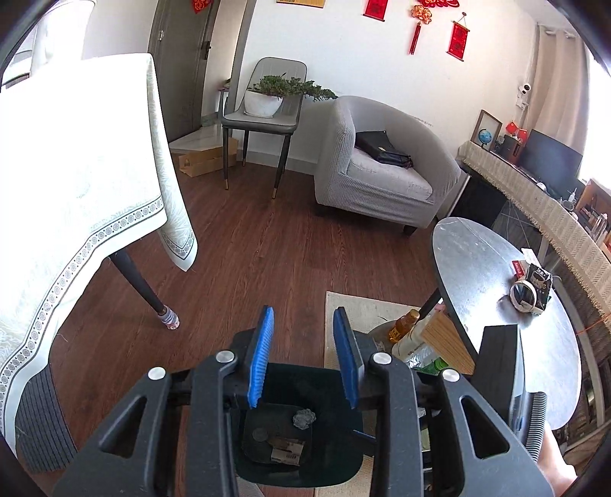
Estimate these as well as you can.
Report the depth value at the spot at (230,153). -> Approx. 1519 mm.
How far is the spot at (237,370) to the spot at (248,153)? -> Approx. 1797 mm.
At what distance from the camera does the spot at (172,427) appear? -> Approx. 53 mm.
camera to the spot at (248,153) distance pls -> Approx. 1638 mm.
